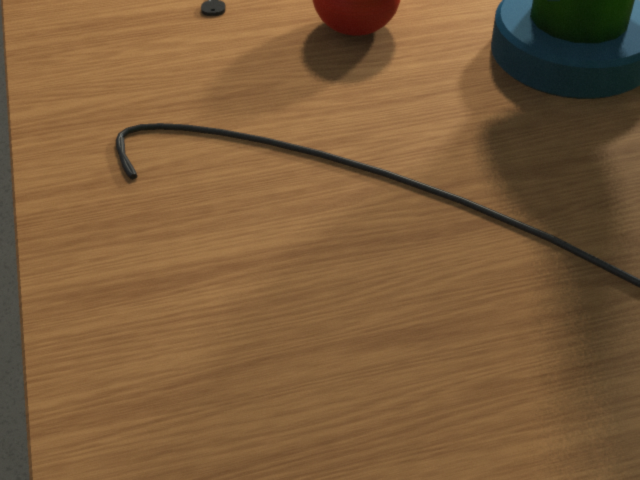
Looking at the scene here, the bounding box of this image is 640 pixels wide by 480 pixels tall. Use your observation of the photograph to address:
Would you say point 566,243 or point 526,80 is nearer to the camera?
point 566,243

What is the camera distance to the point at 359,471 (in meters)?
0.478

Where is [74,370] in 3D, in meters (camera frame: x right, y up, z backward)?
(-0.140, -0.074, -0.526)

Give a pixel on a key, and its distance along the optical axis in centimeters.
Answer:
(213, 8), 81.0 centimeters

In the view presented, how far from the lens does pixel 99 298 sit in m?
0.566

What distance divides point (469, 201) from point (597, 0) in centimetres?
19.5

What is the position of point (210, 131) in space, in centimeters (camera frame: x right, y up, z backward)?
(-8.1, 8.0, -68.2)

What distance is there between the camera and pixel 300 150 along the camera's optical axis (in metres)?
0.666

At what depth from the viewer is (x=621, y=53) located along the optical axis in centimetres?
70.0

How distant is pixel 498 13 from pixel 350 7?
0.120 m

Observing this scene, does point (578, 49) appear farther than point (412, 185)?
Yes

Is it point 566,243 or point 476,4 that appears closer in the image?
point 566,243

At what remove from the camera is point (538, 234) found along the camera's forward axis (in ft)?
1.975

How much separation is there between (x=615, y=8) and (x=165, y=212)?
1.209 ft

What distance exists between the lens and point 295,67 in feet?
2.460

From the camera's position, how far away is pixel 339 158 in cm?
65.7

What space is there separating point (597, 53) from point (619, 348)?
0.264m

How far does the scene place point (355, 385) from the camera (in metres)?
0.518
